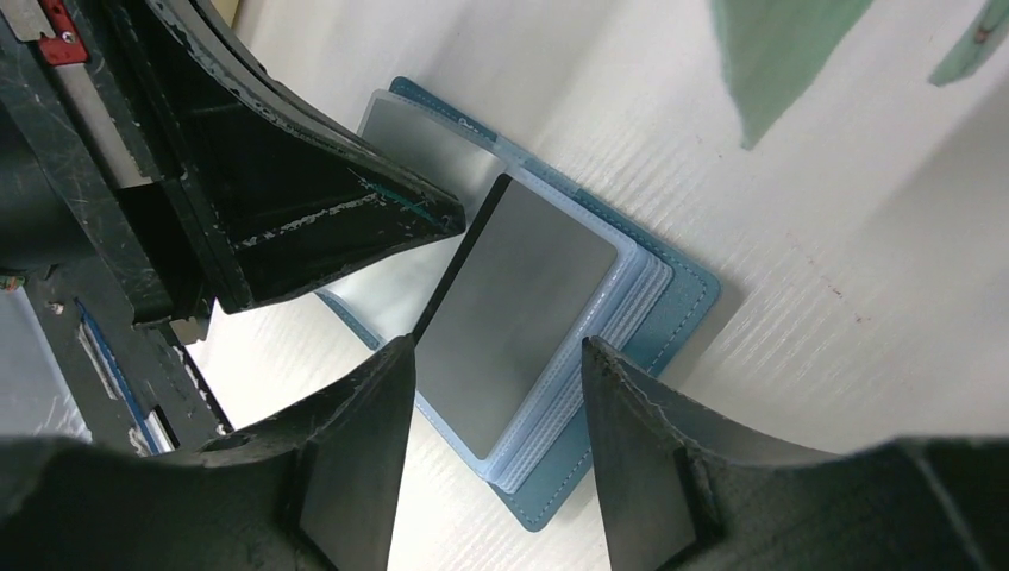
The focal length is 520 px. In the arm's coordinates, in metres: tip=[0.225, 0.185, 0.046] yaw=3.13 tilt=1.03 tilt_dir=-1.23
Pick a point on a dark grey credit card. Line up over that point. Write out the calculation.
Dark grey credit card: pixel (518, 309)
Spot straight below the gripper: (536, 340)
Gap right in the picture ≈ -0.007 m
Gap up in the picture ≈ 0.010 m
Picture right, in the arm's axes = (cos(yaw), sin(yaw)) = (cos(3.13), sin(3.13)) = (-1.000, 0.012)
Picture up, in the arm's axes = (-sin(yaw), cos(yaw)) = (-0.012, -1.000)
Move = gap right · picture right + gap up · picture up = -0.007 · (-1.000, 0.012) + 0.010 · (-0.012, -1.000) = (0.007, -0.010) m
New position = tip + move = (0.225, 0.185) + (0.007, -0.010) = (0.232, 0.175) m
Length of the move = √(0.007² + (-0.010)²) = 0.012 m
Lined up already (within 0.02 m)? 0.012 < 0.02, so yes
